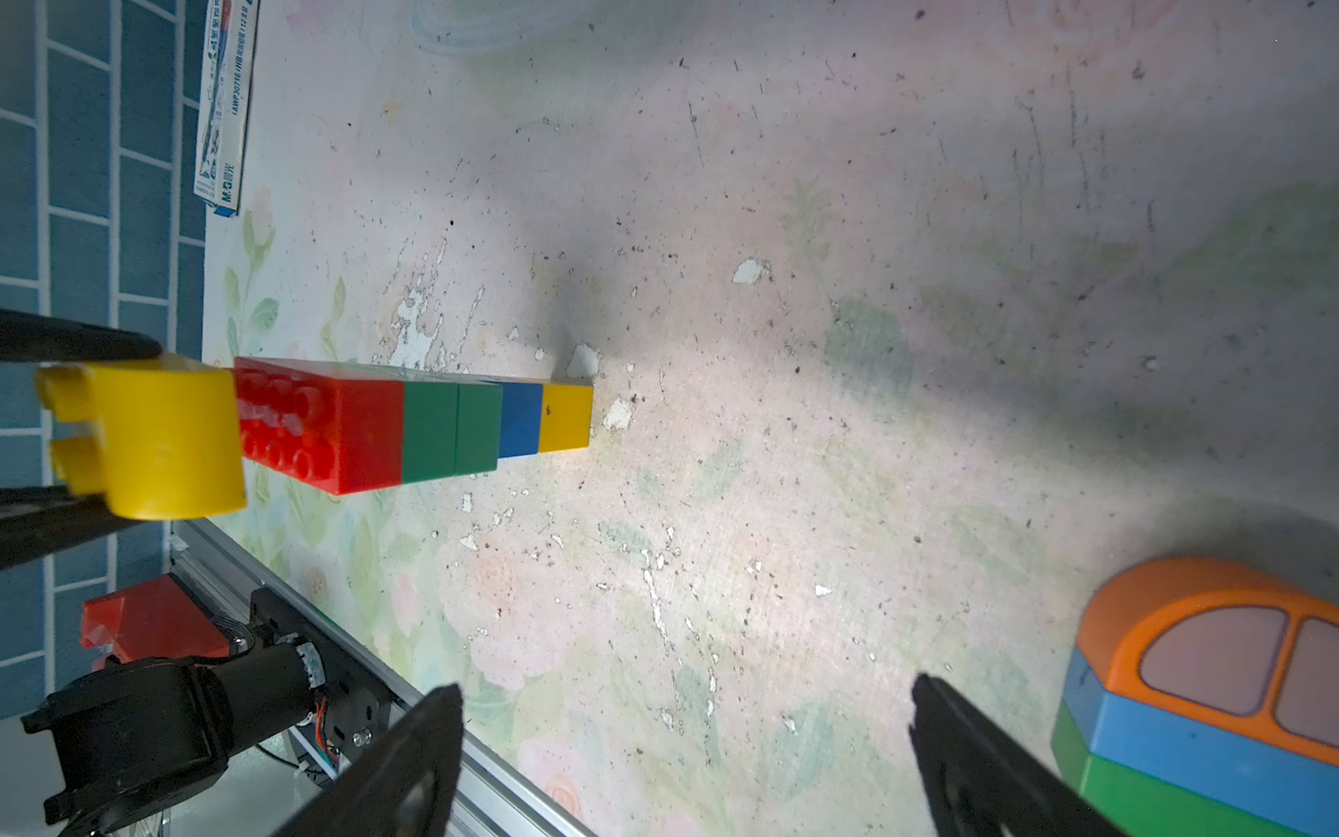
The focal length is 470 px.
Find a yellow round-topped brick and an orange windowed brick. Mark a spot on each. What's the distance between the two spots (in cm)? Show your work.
Yellow round-topped brick: at (159, 434), depth ≈ 10.8 cm
Orange windowed brick: at (1218, 637), depth ≈ 12.8 cm
Difference in the image plane ≈ 27.0 cm
Depth difference = 12.8 − 10.8 = 2.0 cm
Total distance = √(difference in the image plane² + depth difference²) = √(27.0² + 2.0²) = 27.1 cm
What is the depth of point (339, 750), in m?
0.38
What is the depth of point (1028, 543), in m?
0.17
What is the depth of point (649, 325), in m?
0.24
